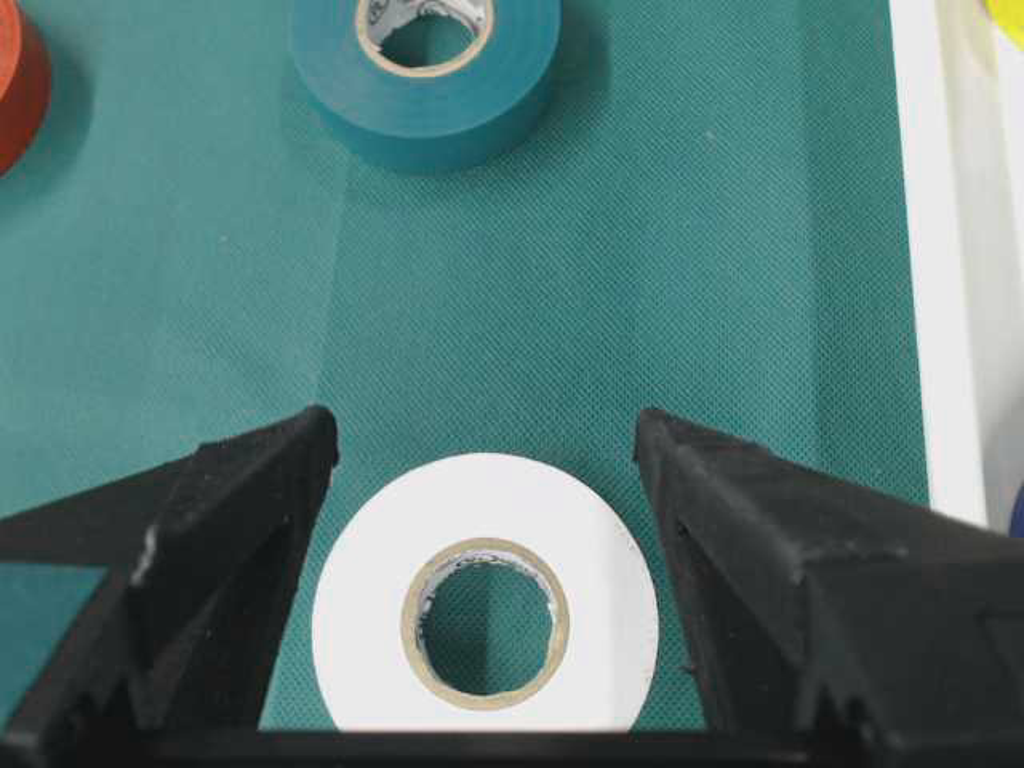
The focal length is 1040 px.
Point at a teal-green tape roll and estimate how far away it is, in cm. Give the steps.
Location: (450, 116)
Endpoints: (308, 86), (549, 86)
Span in the image = 549 − 308 = 241 px
Physical span ≈ 6.3 cm
Depth = focal length × physical span / span in the image = 1040 × 6.3 / 241 = 27.2 cm
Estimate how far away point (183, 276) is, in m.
0.274
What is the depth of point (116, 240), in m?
0.278
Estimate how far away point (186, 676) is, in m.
0.119
